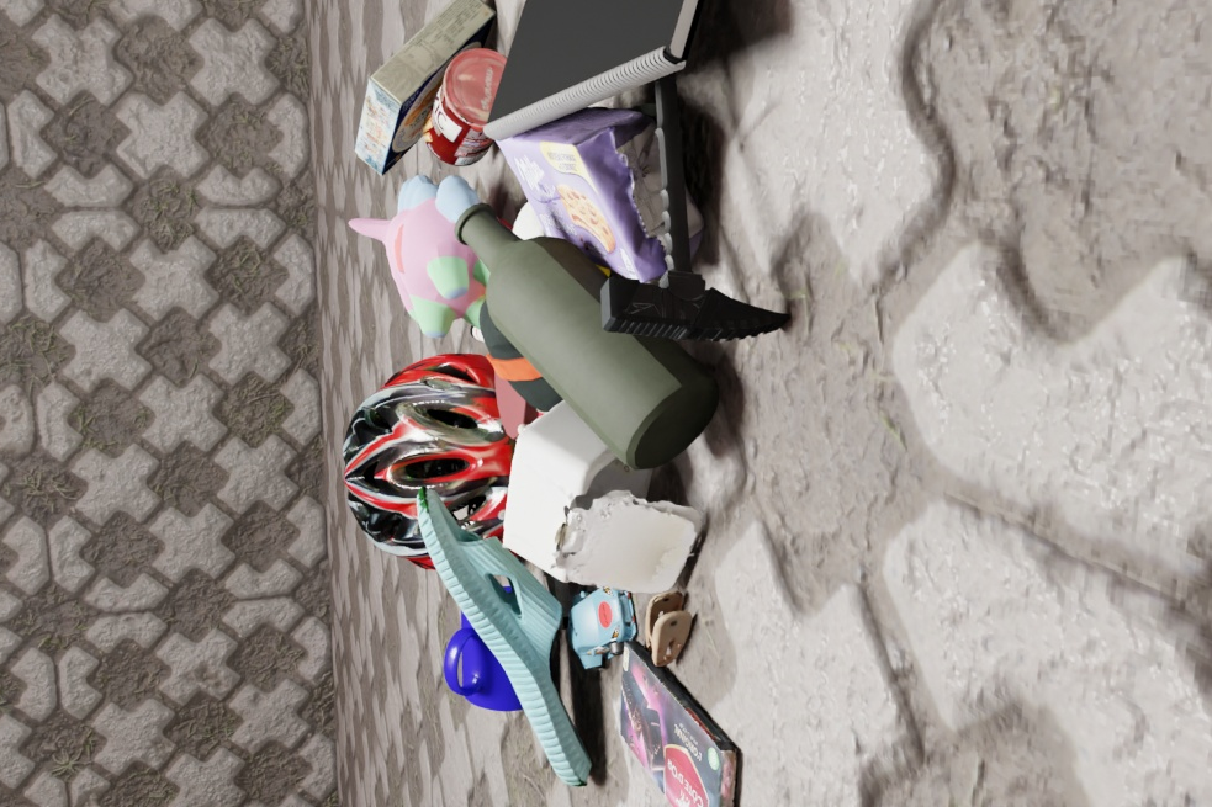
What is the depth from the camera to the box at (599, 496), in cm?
71.5
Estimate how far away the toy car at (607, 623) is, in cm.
84.9
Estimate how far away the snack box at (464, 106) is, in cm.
103.7
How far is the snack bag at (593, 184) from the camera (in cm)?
71.5
